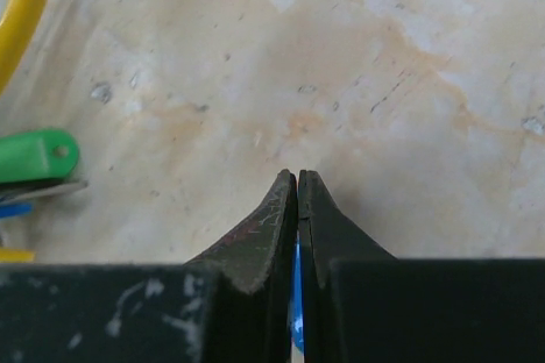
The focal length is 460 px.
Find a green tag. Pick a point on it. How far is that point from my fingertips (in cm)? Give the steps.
Where the fingertips would meet: at (301, 179), depth ~ 14.9 cm
Green tag: at (45, 154), depth ~ 17.4 cm
Forward = object depth - fingertip depth = 17.4 - 14.9 = 2.5 cm
Right of the fingertips ~ -9.9 cm
Down from the fingertips ~ -0.6 cm
Distance = sqrt(forward**2 + right**2 + down**2) = sqrt(2.5**2 + (-9.9)**2 + (-0.6)**2) = 10.2 cm
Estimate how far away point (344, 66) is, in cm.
17.8
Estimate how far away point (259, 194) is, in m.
0.174
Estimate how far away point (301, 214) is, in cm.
10.8
